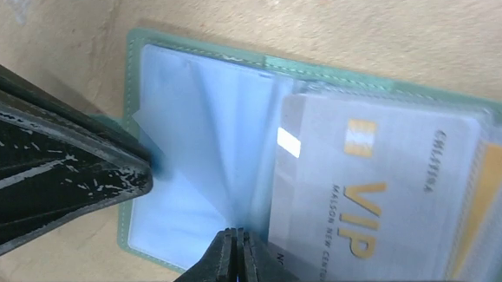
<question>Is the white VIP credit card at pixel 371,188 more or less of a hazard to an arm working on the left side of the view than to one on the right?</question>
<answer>less</answer>
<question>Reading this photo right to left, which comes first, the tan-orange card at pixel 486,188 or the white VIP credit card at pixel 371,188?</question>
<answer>the tan-orange card</answer>
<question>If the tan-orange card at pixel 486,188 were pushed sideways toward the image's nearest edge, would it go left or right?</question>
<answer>right</answer>
